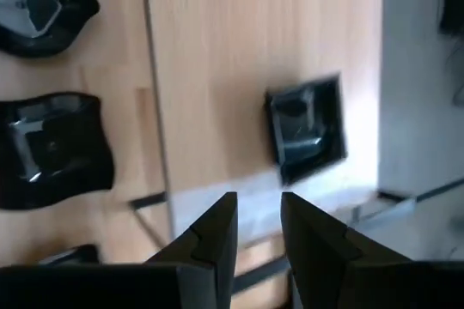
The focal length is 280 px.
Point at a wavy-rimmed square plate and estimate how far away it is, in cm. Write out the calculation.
Location: (43, 149)
Edge pixels: (30, 98), (55, 203)
Size in pixels = sqrt((55 - 30)**2 + (203 - 98)**2) = 108 px
Physical size ~ 8.4 cm
Depth = focal length * physical size / size in pixels = 280 * 8.4 / 108 = 21.8 cm
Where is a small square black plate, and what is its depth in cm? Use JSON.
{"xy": [304, 129], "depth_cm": 18.3}
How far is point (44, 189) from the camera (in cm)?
22.1
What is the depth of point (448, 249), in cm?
274.4
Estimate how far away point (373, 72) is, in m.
0.23
